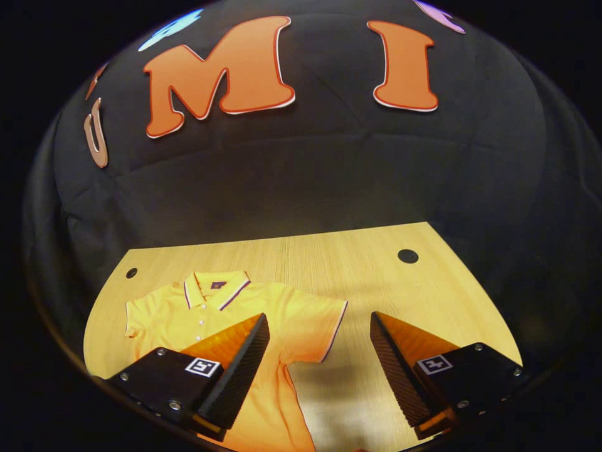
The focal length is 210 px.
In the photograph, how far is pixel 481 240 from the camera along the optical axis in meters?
0.505

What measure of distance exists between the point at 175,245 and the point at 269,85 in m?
0.609

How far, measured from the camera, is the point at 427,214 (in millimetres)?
528

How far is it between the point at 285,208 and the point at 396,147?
0.319m

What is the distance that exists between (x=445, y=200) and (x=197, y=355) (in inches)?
25.83

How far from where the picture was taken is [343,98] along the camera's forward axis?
1.010 feet

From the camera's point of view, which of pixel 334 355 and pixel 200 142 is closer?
pixel 334 355

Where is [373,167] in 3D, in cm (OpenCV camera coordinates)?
(16.4, -15.3, 42.3)

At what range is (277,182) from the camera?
0.452 metres

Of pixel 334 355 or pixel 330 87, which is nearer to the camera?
pixel 334 355

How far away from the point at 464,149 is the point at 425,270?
0.377 metres

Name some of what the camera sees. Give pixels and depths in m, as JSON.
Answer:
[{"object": "yellow polo shirt", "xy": [214, 314], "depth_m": 0.347}, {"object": "wooden table", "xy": [352, 263], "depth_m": 0.447}]

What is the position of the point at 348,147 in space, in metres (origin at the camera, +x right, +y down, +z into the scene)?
(0.099, -0.190, 0.390)

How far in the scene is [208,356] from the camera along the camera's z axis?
77mm

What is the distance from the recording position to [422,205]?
1.648 feet

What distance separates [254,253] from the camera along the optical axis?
52.9 cm

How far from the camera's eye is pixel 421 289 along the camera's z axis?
34.1 centimetres

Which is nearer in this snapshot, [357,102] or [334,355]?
[334,355]
